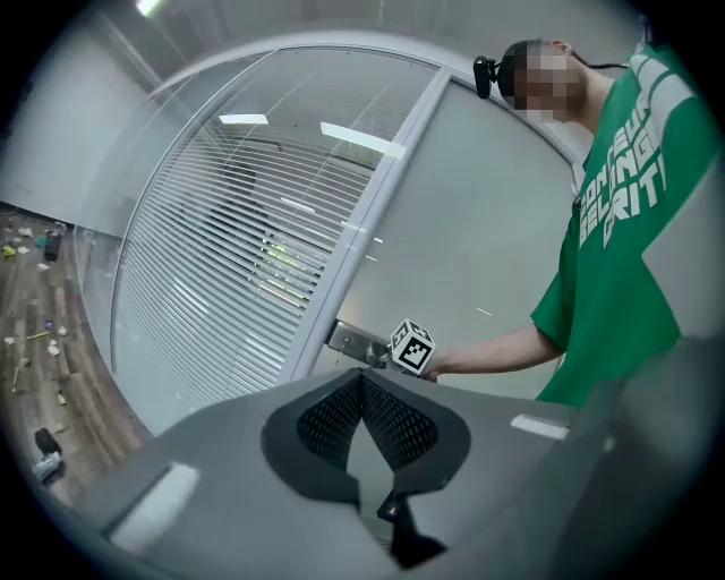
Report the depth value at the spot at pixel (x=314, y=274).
0.389 meters.
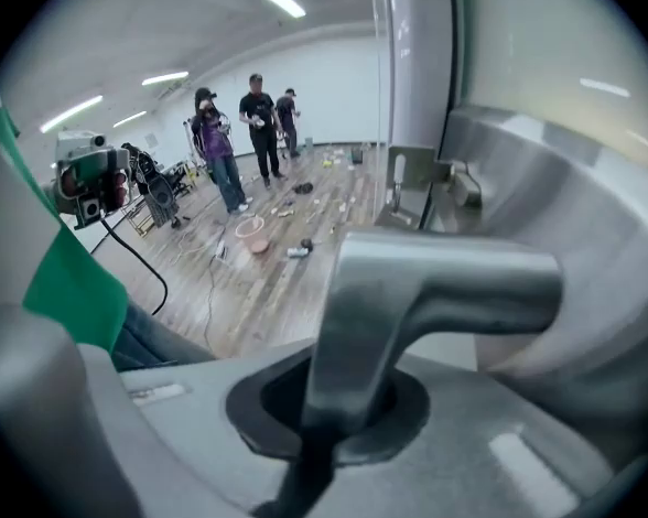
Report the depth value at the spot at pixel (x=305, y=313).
1.055 meters.
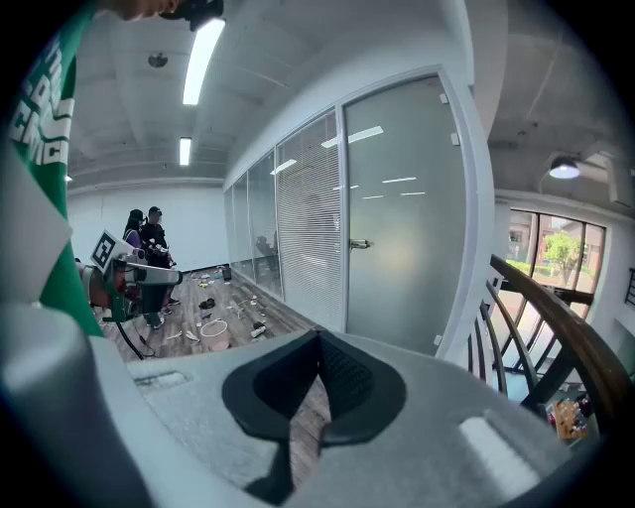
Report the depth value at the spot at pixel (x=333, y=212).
1.261 meters.
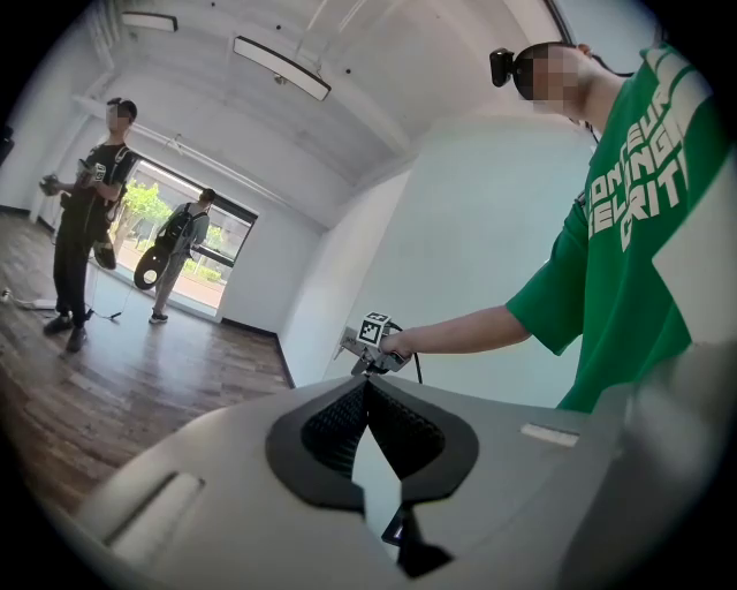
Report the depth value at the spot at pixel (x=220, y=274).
2.139 meters.
